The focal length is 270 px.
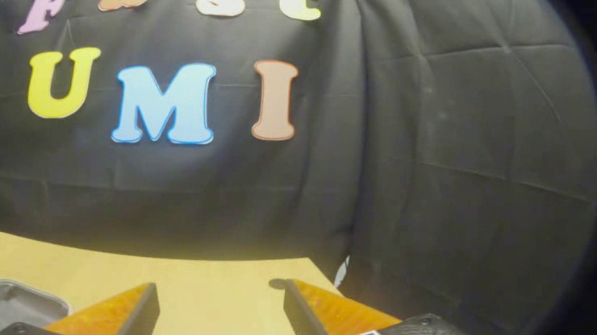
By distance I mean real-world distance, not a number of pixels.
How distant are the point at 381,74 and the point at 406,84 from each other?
124 millimetres

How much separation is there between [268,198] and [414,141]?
0.542 m

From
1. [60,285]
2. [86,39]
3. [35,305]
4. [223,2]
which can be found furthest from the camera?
[223,2]

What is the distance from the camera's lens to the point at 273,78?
87.5 centimetres

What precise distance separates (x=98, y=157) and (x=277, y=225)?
0.664 meters

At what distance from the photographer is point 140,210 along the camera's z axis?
0.723m

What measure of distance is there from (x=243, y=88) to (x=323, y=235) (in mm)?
656

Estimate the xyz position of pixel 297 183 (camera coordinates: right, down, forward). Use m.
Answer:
(-0.003, 0.059, 0.925)

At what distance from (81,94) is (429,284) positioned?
4.423 ft

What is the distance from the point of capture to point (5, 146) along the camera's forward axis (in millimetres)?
509

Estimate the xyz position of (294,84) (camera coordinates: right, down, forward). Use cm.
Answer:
(0.2, -33.1, 91.1)

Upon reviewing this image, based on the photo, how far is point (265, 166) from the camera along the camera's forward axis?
2.878 feet

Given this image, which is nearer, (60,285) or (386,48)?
(60,285)

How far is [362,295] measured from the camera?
90.8 centimetres

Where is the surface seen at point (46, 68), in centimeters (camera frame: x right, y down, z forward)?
(-85.0, -45.7, 57.0)

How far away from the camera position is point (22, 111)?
53.9cm

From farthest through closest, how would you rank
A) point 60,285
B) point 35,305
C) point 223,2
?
1. point 223,2
2. point 60,285
3. point 35,305

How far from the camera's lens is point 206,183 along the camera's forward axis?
80.3 centimetres

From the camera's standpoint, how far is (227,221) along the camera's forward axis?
2.738 feet

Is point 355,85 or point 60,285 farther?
point 355,85

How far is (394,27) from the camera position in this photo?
0.841 meters

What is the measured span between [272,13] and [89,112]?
0.788 metres
